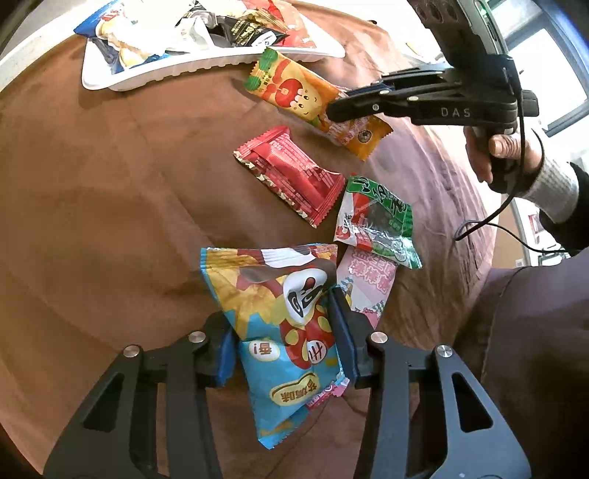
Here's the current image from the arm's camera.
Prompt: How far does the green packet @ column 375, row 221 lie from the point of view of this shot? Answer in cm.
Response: around 16 centimetres

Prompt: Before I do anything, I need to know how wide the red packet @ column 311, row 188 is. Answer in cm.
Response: around 3 centimetres

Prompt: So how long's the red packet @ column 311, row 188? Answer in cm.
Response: around 7 centimetres

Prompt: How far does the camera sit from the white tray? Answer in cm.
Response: around 11 centimetres

